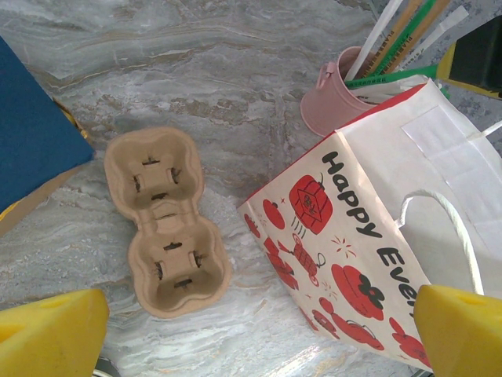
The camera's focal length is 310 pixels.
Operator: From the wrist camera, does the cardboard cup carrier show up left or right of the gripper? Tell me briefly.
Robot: It's left for the cardboard cup carrier.
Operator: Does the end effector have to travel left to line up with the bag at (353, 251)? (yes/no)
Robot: no
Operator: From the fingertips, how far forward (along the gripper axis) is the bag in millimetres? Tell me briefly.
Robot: Still 126 mm.
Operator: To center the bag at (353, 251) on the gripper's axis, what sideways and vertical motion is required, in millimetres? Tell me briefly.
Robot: Shift 73 mm to the right and 75 mm down.
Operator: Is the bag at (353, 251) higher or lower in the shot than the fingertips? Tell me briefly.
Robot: The bag at (353, 251) is higher in the shot.
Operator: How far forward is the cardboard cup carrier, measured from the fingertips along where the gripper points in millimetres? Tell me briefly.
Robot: About 224 mm along the axis.
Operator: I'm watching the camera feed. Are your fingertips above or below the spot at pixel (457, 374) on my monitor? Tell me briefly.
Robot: In the shot, the fingertips are above the spot at pixel (457, 374).
